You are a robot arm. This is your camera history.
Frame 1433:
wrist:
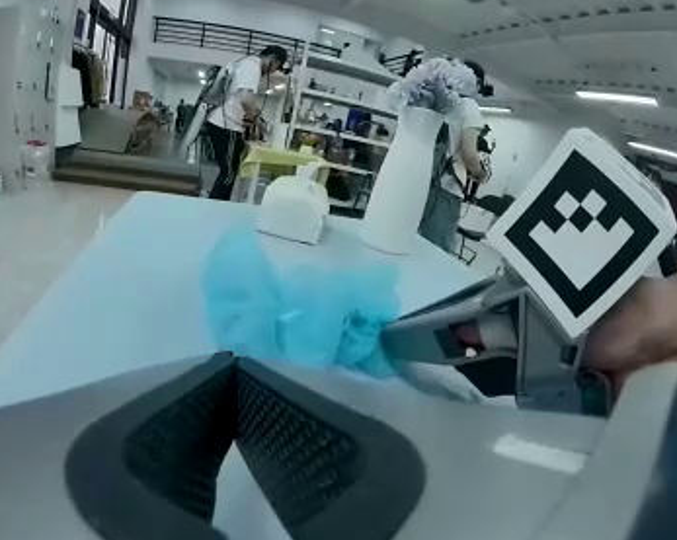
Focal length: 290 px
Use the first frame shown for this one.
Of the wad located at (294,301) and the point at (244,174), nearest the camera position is the wad located at (294,301).
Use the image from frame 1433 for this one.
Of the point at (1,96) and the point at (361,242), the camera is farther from the point at (1,96).
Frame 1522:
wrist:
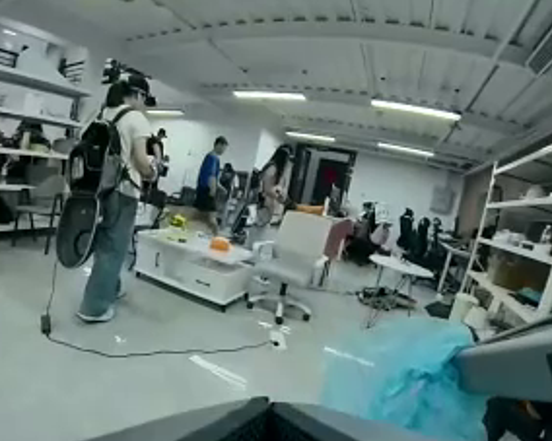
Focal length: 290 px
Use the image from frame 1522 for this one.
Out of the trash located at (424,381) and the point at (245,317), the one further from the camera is the point at (245,317).
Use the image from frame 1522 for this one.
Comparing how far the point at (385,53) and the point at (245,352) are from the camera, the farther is the point at (385,53).
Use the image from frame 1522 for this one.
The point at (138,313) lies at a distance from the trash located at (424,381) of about 2.10 m.
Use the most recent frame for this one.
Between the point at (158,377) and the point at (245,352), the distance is 0.59 m.
